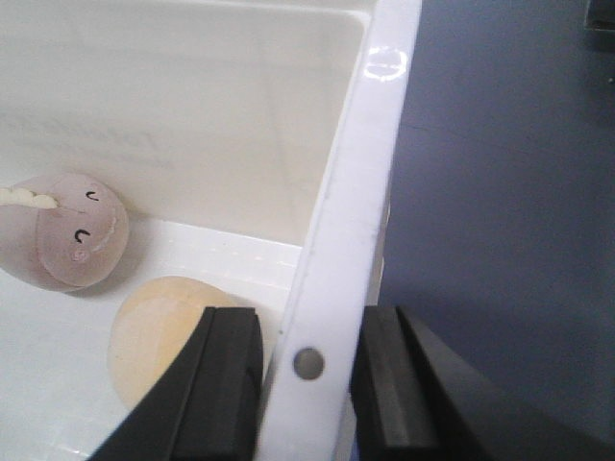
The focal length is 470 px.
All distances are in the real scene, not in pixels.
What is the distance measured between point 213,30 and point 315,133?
0.240 feet

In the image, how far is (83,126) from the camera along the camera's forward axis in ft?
0.978

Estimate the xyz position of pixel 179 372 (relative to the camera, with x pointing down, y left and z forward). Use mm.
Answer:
(28, 23, 86)

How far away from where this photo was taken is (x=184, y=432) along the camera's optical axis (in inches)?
2.77

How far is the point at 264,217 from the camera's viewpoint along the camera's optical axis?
0.334 m

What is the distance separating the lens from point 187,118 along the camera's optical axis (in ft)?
0.866

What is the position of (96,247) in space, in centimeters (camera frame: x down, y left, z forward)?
(2.3, 14.5, 33.1)

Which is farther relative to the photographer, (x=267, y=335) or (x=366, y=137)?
(x=267, y=335)

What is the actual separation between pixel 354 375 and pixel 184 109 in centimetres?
19.5

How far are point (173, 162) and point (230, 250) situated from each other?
86 millimetres

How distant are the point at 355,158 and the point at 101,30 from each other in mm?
159

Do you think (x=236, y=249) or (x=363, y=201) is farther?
(x=236, y=249)

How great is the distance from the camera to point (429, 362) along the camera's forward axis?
86 mm

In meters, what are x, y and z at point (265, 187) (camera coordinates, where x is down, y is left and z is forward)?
(-0.017, 0.026, 0.305)

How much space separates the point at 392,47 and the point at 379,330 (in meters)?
0.082

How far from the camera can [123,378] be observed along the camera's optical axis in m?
0.289

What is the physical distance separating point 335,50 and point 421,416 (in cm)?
14.5

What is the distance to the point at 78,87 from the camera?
10.36 inches

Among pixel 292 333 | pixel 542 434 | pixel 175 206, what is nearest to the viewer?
pixel 542 434

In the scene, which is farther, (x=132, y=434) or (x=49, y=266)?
(x=49, y=266)

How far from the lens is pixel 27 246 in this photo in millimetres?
306

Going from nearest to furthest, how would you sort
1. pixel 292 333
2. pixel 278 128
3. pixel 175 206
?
pixel 292 333
pixel 278 128
pixel 175 206

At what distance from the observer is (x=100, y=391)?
314mm
